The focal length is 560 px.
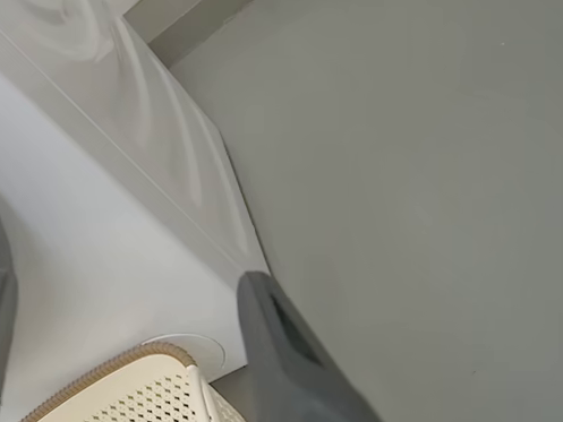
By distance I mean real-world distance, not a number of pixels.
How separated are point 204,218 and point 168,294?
0.290 feet

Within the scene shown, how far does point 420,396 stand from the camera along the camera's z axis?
0.538 meters

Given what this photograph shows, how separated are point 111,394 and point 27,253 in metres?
0.204

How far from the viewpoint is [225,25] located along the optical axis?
1133mm

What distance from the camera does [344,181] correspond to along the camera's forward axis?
2.409 feet

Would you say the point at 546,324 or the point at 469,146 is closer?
the point at 546,324

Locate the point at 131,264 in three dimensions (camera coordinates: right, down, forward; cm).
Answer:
(-12.9, 4.9, 48.3)

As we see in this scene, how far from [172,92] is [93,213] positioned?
0.342m

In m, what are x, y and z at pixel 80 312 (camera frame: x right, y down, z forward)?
(-0.187, 0.100, 0.507)

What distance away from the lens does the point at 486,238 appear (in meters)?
0.598

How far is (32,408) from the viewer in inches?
23.08

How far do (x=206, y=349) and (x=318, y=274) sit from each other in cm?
15.9

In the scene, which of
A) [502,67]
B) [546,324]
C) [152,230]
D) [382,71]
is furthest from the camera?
[382,71]

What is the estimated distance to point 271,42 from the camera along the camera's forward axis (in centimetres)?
100.6

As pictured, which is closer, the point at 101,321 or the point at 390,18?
the point at 101,321

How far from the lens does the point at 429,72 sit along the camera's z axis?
76.7cm

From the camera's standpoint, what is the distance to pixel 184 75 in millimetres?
1107
